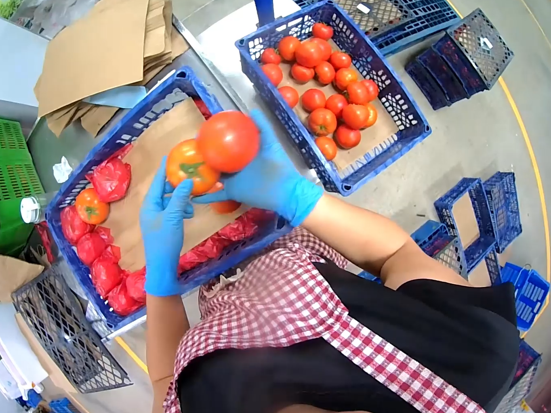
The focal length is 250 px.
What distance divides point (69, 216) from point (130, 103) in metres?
0.32

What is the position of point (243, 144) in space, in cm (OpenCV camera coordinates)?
(-3.6, -7.1, 27.8)

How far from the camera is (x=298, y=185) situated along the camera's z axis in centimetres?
31.5

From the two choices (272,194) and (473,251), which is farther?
(473,251)

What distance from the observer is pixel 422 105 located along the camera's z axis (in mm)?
1324

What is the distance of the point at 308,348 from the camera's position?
177 mm

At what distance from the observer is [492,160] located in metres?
1.33

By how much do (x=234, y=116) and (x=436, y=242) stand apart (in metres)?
1.35

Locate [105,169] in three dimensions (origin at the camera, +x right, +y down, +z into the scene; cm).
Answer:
(-34.3, -7.4, 41.2)

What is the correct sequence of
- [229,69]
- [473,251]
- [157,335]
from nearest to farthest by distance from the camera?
[157,335]
[229,69]
[473,251]

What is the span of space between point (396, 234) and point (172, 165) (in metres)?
0.32

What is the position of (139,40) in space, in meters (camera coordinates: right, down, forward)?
(-0.322, -0.395, 0.428)

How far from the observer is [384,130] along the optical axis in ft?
2.37

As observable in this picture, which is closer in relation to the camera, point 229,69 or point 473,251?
point 229,69

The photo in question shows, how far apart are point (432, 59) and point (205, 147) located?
139.5 cm

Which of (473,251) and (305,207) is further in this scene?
(473,251)

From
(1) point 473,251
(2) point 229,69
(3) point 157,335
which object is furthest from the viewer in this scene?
(1) point 473,251

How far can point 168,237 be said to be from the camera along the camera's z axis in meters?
0.28

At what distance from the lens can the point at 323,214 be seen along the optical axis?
0.32 m

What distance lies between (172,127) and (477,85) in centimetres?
133.9

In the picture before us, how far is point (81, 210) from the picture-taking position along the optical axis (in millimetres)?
417

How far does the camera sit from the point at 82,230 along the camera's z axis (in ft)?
1.48

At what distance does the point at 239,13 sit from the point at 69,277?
3.902 feet
